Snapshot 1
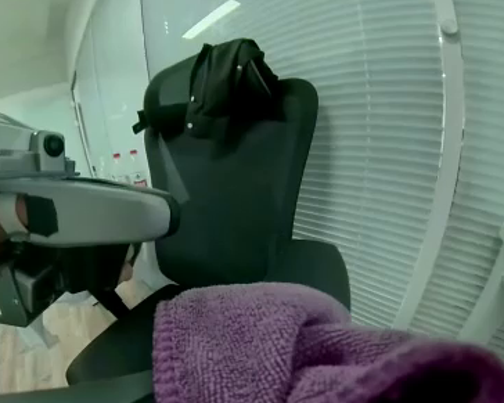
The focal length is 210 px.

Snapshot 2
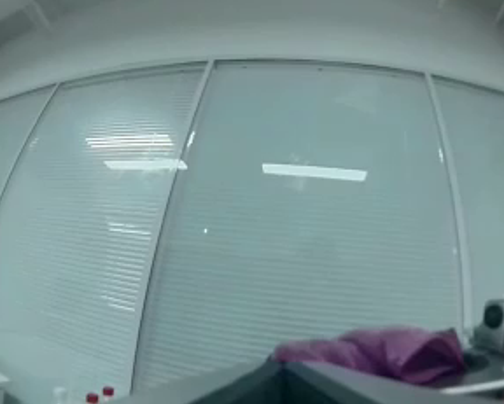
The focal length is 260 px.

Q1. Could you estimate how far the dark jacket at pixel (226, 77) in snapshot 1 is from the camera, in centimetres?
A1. 43.6 centimeters

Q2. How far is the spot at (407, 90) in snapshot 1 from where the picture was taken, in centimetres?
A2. 35.3 centimeters

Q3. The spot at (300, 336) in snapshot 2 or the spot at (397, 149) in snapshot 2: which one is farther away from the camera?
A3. The spot at (397, 149) in snapshot 2

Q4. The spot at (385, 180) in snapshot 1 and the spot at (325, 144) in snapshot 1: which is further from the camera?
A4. The spot at (325, 144) in snapshot 1

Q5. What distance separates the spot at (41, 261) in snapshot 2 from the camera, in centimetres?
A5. 101.2 centimeters

